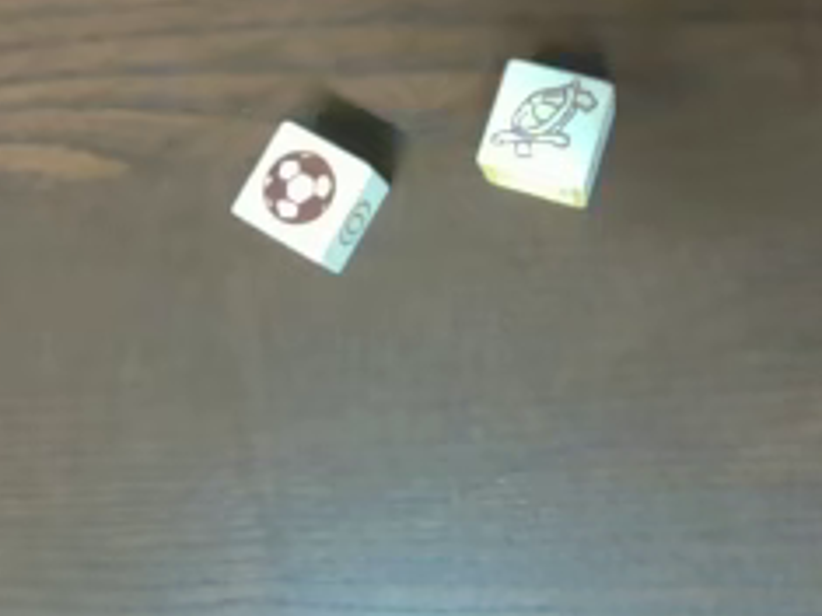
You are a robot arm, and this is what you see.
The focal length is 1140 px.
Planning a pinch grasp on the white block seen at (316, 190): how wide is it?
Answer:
3.4 cm.
